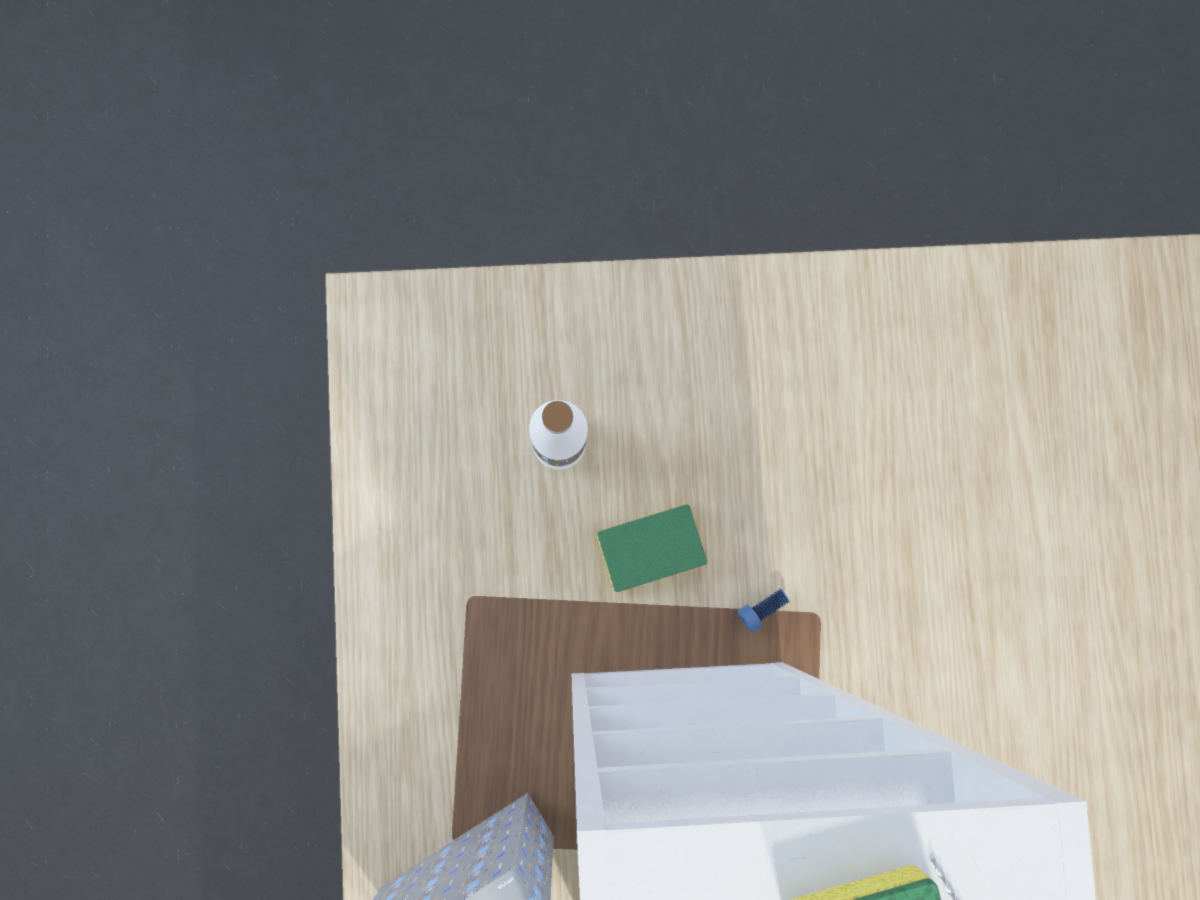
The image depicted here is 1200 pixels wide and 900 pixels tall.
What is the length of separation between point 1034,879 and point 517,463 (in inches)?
31.84

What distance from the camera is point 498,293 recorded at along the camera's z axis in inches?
48.98

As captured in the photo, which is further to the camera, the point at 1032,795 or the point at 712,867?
the point at 1032,795

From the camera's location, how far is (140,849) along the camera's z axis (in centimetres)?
206.0

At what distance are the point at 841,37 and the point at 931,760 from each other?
199.7 cm

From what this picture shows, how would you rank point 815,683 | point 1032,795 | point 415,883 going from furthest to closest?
point 415,883 > point 815,683 > point 1032,795

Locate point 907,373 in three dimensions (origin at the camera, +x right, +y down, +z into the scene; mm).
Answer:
(364, -91, 1249)

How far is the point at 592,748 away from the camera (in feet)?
2.325

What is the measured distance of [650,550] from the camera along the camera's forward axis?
1.190 metres

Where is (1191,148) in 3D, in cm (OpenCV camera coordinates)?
(127.9, -65.2, 228.2)

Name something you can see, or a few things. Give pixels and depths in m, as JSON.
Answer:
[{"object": "bolt", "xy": [762, 610], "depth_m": 1.191}, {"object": "sponge", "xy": [651, 548], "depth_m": 1.190}]

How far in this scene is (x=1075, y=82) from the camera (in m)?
2.290

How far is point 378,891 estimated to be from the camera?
114.7 cm

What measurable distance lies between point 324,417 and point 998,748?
1456 millimetres

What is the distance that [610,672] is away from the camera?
1.196 metres

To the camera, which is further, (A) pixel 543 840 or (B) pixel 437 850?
(B) pixel 437 850

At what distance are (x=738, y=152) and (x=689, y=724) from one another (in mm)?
1613

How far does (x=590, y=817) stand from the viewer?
517 mm
